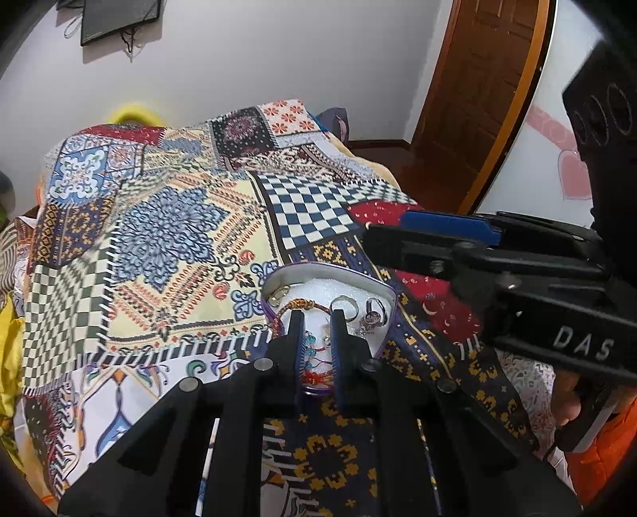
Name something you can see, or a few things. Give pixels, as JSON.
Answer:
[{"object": "red thread bracelet", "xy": [314, 372]}]

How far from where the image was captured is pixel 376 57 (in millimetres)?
1193

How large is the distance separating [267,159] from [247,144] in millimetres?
82

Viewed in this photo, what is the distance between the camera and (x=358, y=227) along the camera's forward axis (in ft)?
0.852

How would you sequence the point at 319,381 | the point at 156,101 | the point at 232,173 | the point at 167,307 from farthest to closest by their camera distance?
the point at 156,101 > the point at 232,173 > the point at 167,307 > the point at 319,381

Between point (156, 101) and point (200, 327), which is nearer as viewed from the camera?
point (200, 327)

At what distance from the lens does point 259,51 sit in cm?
88.7

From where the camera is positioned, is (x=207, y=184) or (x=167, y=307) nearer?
(x=167, y=307)

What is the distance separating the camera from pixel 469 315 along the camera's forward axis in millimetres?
195

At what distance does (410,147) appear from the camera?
192.1 cm

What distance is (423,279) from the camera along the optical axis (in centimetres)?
22.3

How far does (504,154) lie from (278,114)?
943 millimetres

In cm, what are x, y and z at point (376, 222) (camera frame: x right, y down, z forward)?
(6.5, -3.8, 26.9)

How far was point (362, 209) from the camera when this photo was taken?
0.943 ft

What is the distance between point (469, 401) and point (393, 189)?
15.41 inches

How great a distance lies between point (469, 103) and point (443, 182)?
27.67 inches

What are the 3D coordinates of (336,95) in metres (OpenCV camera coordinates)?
(0.111, -1.030, 1.322)

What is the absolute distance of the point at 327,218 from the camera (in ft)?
0.890
